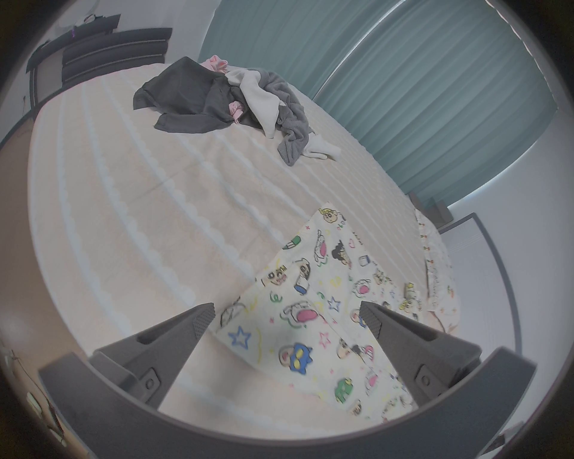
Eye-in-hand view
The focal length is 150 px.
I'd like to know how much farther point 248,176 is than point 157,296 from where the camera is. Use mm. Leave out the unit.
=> 149
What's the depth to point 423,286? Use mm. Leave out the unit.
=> 507
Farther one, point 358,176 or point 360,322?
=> point 358,176
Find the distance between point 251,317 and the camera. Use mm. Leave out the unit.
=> 171
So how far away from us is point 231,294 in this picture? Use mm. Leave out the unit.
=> 179
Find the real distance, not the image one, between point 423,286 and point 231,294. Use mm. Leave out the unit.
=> 755
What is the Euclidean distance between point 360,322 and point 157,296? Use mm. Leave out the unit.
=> 325
